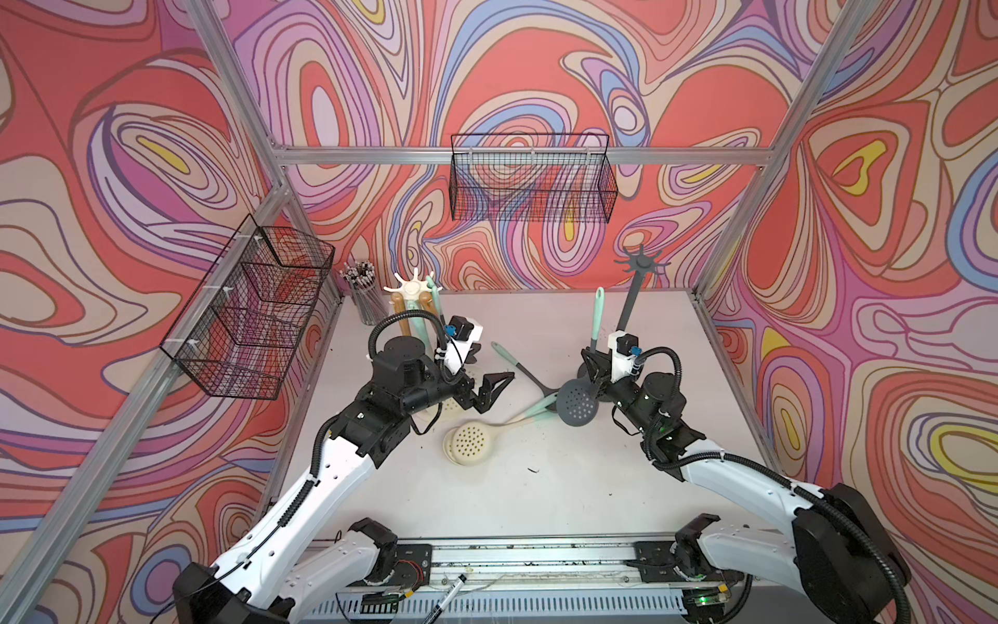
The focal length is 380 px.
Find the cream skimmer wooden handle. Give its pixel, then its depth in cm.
(425, 299), 65.0 cm
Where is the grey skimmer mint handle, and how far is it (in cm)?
(435, 291), 67.5 cm
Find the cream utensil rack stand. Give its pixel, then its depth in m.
(413, 288), 0.677 m
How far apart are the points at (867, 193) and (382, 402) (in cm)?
92.0
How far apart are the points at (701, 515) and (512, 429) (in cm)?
41.9
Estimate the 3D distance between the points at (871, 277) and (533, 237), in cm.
74.0
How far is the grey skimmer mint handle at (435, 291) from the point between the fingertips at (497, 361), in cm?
16.8
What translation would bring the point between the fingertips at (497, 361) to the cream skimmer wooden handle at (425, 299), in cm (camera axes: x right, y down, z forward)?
-12.2, -10.9, -3.8
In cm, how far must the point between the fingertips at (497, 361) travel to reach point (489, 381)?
10.3
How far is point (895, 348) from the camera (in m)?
0.642
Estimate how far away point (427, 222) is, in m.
1.077
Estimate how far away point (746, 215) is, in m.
1.019
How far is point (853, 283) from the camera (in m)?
0.716
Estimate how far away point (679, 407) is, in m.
0.599
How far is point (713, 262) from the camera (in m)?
1.166
